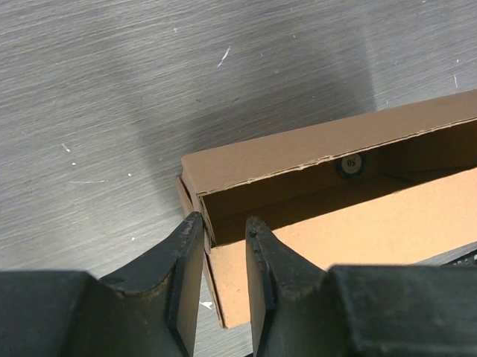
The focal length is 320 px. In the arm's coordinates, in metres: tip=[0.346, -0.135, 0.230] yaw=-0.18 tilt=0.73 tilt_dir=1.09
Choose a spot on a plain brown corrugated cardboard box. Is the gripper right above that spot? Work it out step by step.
Plain brown corrugated cardboard box: pixel (445, 190)
Spot straight below the gripper: (177, 163)
Gap right in the image ~ 0.161 m
Gap up in the image ~ -0.001 m
Image right, in the arm's axes = (cos(yaw), sin(yaw)) = (cos(-0.18), sin(-0.18)) = (0.984, -0.179)
Image up, in the arm's axes = (-sin(yaw), cos(yaw)) = (0.179, 0.984)
Move = gap right * image right + gap up * image up = 0.161 * (0.984, -0.179) + (-0.001) * (0.179, 0.984) = (0.158, -0.030) m
New position = tip + move = (0.346, -0.135) + (0.158, -0.030) = (0.504, -0.165) m
Length of the move = sqrt(0.158**2 + (-0.030)**2) = 0.161 m
Lined up (within 0.02 m)? 0.161 >= 0.02, so no
